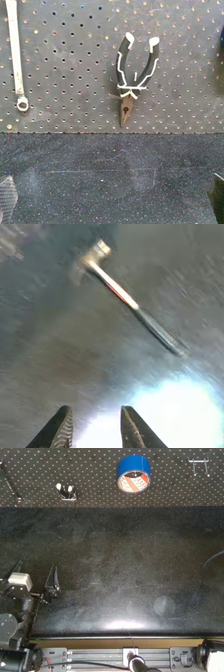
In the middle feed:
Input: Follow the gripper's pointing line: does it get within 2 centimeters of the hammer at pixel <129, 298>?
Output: No.
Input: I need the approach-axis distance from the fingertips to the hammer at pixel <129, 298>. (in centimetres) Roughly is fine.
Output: 21
